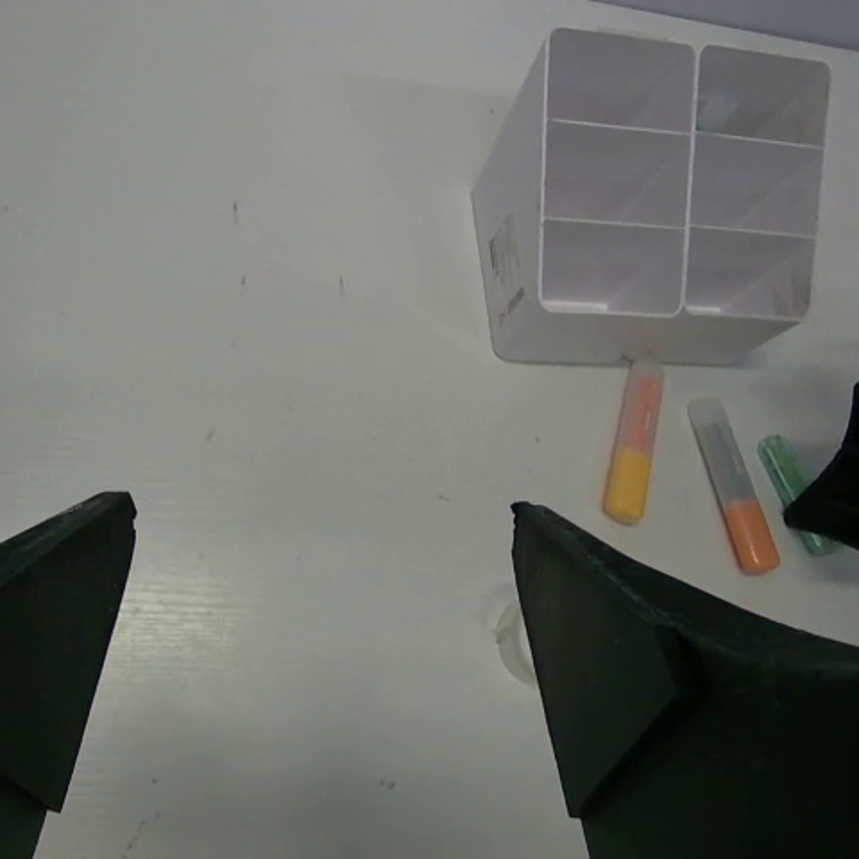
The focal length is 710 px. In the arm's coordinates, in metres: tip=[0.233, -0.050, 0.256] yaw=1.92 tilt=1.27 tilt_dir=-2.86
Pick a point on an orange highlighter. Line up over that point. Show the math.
Orange highlighter: at (750, 535)
Where the gripper would land: (236, 635)
Gap right in the picture ≈ 0.315 m
Gap up in the picture ≈ 0.068 m
Picture right, in the arm's axes = (cos(yaw), sin(yaw)) = (cos(1.92), sin(1.92)) = (-0.342, 0.940)
Picture up, in the arm's axes = (-sin(yaw), cos(yaw)) = (-0.940, -0.342)
Move = gap right * picture right + gap up * picture up = 0.315 * (-0.342, 0.940) + 0.068 * (-0.940, -0.342) = (-0.172, 0.273) m
New position = tip + move = (0.233, -0.050) + (-0.172, 0.273) = (0.061, 0.223) m
Length of the move = sqrt((-0.172)^2 + 0.273^2) = 0.323 m
Lined up already (within 0.02 m)? 0.323 >= 0.02, so no
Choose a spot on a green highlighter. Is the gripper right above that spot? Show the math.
Green highlighter: at (779, 457)
Where the gripper would land: (236, 635)
Gap right in the picture ≈ 0.356 m
Gap up in the picture ≈ 0.126 m
Picture right, in the arm's axes = (cos(yaw), sin(yaw)) = (cos(1.92), sin(1.92)) = (-0.342, 0.940)
Picture up, in the arm's axes = (-sin(yaw), cos(yaw)) = (-0.940, -0.342)
Move = gap right * picture right + gap up * picture up = 0.356 * (-0.342, 0.940) + 0.126 * (-0.940, -0.342) = (-0.240, 0.292) m
New position = tip + move = (0.233, -0.050) + (-0.240, 0.292) = (-0.007, 0.242) m
Length of the move = sqrt((-0.240)^2 + 0.292^2) = 0.378 m
Lined up (within 0.02 m)? 0.378 >= 0.02, so no
